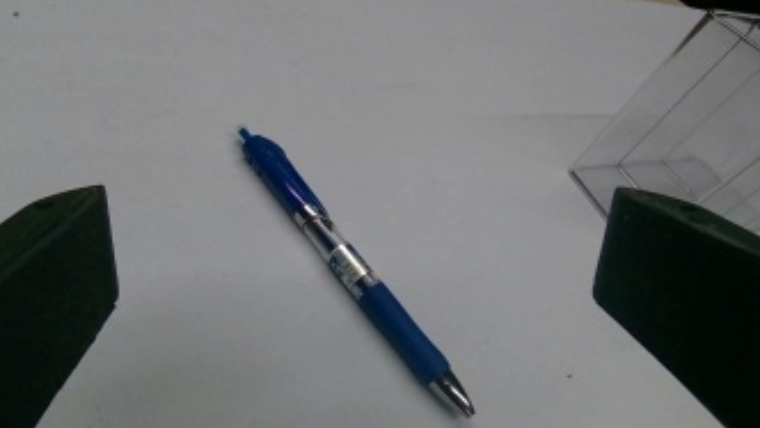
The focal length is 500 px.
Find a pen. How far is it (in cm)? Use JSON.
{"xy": [422, 355], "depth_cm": 17.3}
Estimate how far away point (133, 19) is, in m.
0.27
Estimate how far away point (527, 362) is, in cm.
19.5
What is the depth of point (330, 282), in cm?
19.5
